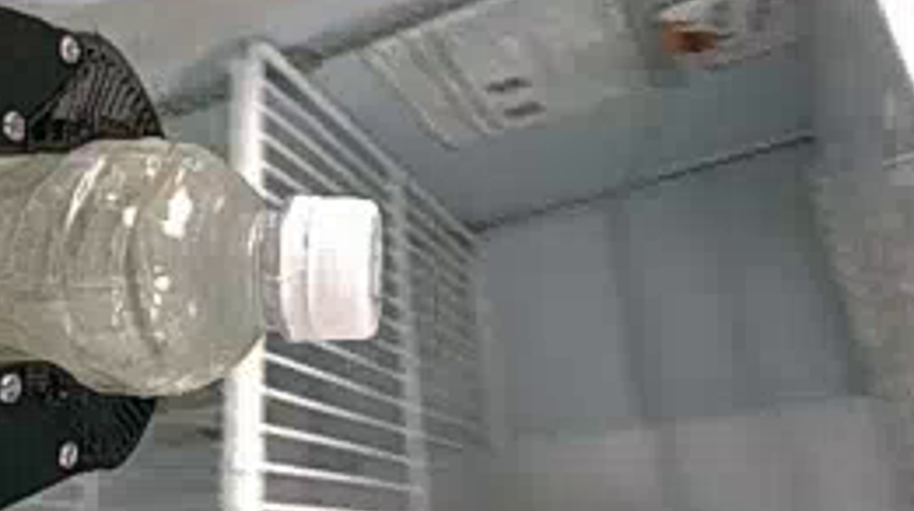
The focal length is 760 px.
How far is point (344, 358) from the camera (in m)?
0.42
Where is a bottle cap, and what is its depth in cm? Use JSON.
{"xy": [334, 225], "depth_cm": 15.3}
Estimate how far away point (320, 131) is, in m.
0.46
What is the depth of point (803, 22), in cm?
44.0
